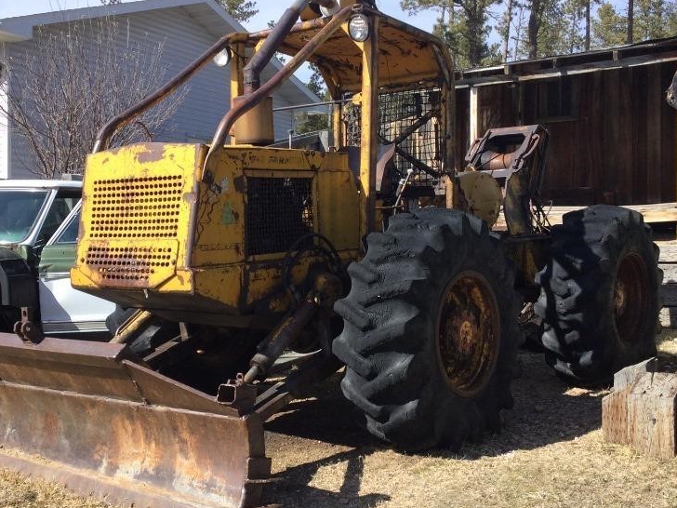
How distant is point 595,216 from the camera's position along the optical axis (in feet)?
23.6

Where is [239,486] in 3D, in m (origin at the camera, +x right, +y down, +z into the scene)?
(-0.48, 1.12, 4.34)

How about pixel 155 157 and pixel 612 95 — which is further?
pixel 612 95

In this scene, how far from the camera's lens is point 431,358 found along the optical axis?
16.5 ft

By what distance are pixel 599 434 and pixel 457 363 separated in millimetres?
1022

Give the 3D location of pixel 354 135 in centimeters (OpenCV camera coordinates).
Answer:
(13, -97, 738)

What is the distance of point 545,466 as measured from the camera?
5.05 metres

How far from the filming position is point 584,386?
23.0 feet

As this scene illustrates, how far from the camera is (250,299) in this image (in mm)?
5164

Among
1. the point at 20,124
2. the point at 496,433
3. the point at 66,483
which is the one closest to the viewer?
the point at 66,483

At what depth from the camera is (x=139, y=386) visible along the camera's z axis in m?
4.68

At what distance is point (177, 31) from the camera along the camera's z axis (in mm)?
18929

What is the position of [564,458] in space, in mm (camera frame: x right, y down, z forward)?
(1293, 1171, 5208)

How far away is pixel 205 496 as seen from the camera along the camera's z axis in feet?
14.6

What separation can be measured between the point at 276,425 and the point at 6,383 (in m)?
1.83

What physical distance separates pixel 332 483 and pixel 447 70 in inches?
128

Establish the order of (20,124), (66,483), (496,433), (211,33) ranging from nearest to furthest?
(66,483)
(496,433)
(20,124)
(211,33)

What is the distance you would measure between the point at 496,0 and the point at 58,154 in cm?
2022

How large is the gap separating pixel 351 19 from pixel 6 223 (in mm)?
3730

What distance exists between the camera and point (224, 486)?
4401 millimetres

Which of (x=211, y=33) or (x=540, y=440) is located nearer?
(x=540, y=440)

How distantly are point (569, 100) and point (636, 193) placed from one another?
6.54ft

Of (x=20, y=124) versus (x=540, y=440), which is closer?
(x=540, y=440)
